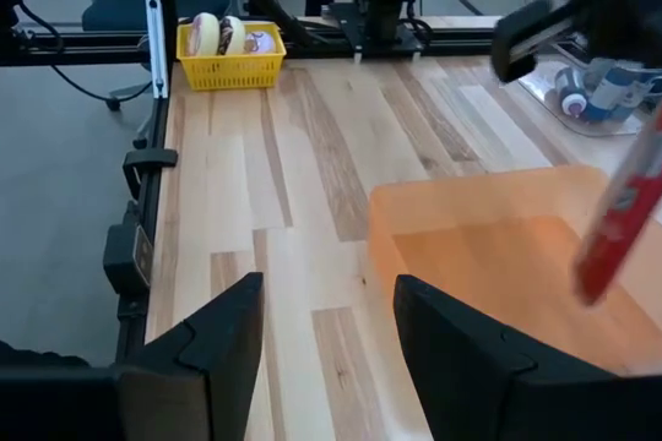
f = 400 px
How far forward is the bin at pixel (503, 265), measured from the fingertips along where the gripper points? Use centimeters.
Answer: 26.6
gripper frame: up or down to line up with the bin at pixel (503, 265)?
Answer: down
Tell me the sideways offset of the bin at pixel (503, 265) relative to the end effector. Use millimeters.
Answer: 203 right
